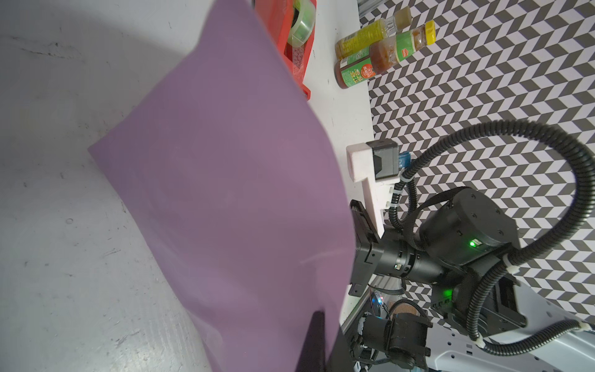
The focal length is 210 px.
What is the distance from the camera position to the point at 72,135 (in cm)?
15.5

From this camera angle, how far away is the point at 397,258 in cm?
22.0

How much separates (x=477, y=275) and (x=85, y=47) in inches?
15.63

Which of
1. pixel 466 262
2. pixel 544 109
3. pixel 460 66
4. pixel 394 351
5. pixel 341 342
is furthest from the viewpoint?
pixel 460 66

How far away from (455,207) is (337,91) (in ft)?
1.254

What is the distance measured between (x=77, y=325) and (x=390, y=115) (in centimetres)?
74.7

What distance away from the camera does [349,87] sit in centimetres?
51.7

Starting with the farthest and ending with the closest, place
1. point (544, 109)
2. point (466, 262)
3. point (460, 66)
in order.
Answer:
point (460, 66) > point (544, 109) > point (466, 262)

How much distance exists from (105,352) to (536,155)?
0.802 meters

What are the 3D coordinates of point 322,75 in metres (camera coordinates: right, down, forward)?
(0.017, -0.240, 0.446)

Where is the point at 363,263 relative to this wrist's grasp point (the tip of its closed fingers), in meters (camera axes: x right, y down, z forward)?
(0.048, 0.012, 0.109)

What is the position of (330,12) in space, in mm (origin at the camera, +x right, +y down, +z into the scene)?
(35, -399, 484)

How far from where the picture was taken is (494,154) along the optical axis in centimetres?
54.6

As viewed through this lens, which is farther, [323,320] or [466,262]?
[466,262]

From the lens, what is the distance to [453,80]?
57.0 centimetres

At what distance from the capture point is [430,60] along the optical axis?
59.0cm

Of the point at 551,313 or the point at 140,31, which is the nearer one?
the point at 140,31

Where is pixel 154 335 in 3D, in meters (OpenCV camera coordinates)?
(-0.146, 0.118, 0.187)

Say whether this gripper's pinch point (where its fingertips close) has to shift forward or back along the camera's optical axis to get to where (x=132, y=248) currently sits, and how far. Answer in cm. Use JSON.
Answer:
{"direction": "forward", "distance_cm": 8.5}

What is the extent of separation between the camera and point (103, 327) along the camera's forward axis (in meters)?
0.162

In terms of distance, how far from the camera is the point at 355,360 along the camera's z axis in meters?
0.443

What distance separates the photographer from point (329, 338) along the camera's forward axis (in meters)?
0.073

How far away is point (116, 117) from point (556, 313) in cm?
46.5

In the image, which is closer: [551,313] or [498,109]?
[551,313]

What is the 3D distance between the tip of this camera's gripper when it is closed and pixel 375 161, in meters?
0.155

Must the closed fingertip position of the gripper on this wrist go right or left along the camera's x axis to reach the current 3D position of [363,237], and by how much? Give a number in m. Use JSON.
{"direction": "right", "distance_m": 0.048}

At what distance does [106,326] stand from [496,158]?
76.9cm
